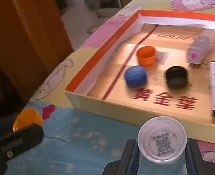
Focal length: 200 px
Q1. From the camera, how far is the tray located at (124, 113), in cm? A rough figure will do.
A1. 21 centimeters.

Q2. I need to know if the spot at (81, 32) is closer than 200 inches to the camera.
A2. Yes.

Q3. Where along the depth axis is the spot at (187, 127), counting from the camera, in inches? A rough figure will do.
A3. 7 inches.

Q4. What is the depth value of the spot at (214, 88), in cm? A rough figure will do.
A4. 20 centimeters.

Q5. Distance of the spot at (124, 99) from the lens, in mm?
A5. 249 millimeters.

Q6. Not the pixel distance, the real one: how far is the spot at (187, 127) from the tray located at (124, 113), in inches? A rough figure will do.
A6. 3 inches.

